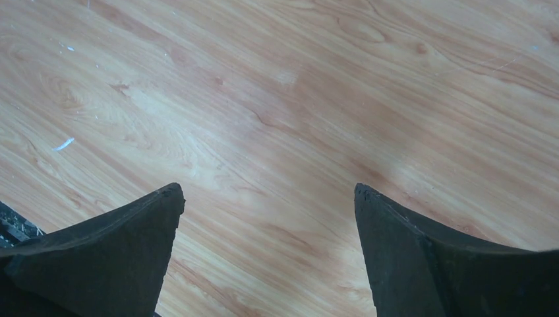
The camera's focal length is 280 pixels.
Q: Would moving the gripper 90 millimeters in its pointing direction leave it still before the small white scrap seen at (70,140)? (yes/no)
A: Yes
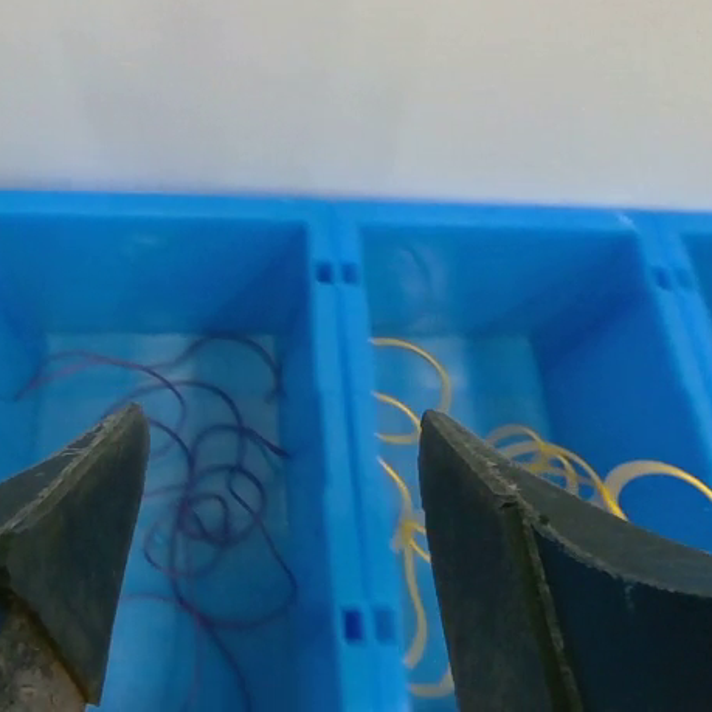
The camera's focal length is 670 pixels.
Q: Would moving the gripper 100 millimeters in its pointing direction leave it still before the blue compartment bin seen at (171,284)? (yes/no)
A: Yes
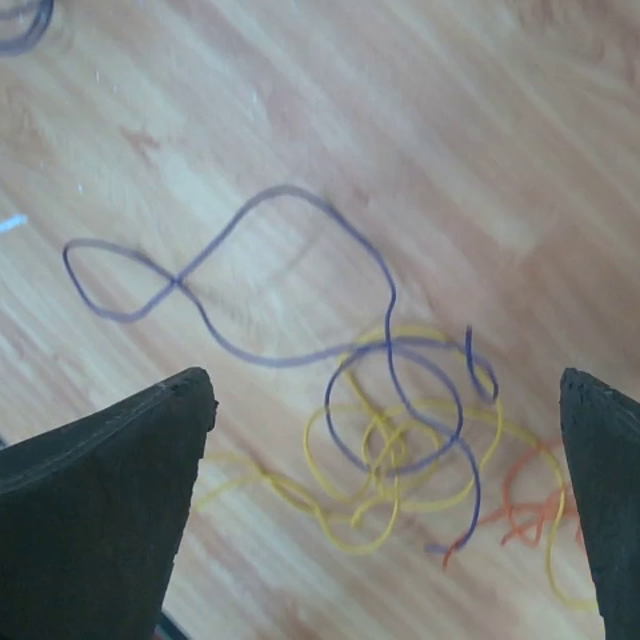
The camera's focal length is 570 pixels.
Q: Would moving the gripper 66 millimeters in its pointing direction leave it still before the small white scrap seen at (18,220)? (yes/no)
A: Yes
